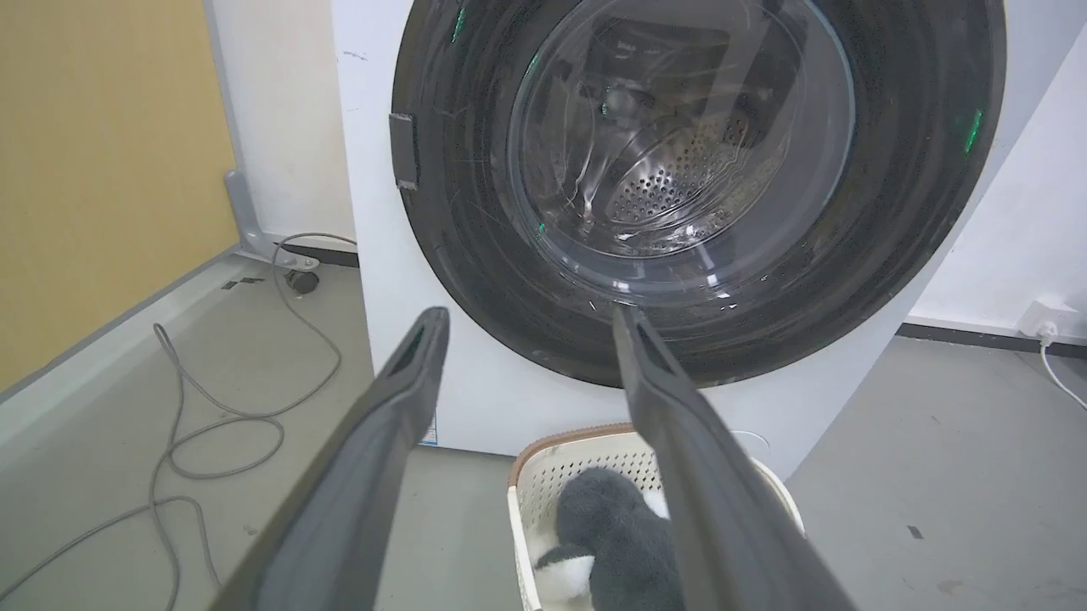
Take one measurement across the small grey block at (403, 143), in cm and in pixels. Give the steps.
True span ≈ 6.3 cm
Edge pixels: (401, 113), (407, 190)
Span in the image = √((407 - 401)² + (190 - 113)²) = 77 px
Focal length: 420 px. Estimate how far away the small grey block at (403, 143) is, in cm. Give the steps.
Depth = focal length × true span / span in the image = 420 × 6.3 / 77 = 34.4 cm
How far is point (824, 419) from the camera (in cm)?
53.9
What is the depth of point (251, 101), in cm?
87.4
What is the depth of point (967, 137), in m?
0.307
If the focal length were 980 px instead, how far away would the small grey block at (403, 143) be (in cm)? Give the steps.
Depth = focal length × true span / span in the image = 980 × 6.3 / 77 = 80.2 cm
